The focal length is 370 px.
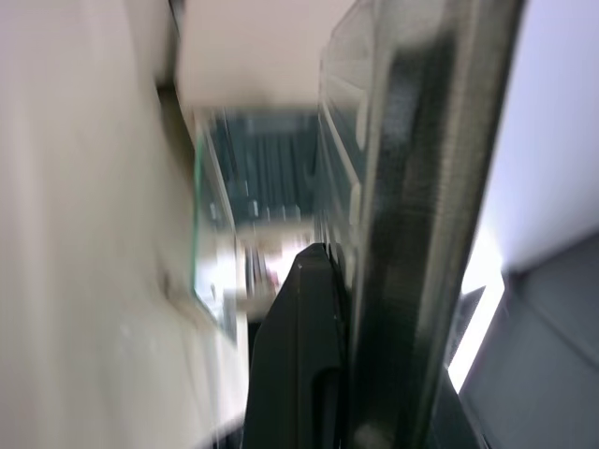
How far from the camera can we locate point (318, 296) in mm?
65

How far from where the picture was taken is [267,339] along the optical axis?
62mm

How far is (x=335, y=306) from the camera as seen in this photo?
0.209ft

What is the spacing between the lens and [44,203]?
0.132 metres

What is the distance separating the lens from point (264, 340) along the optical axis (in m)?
0.062
